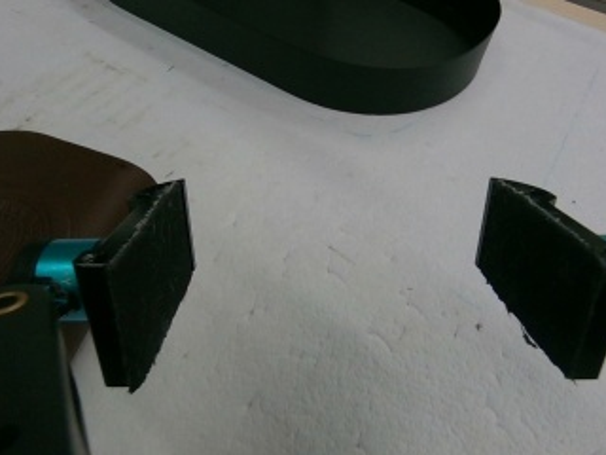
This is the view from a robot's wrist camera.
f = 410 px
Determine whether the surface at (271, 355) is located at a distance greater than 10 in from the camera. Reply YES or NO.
NO
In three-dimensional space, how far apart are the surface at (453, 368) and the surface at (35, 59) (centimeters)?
Estimated: 27.5 cm.
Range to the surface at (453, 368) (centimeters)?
The surface at (453, 368) sits about 14.7 cm away.
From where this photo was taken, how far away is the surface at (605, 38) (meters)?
Approximately 0.278 m.
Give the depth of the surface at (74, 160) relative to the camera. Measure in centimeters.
Estimated at 16.0 cm.
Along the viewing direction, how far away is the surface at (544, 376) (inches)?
Around 5.8 in.
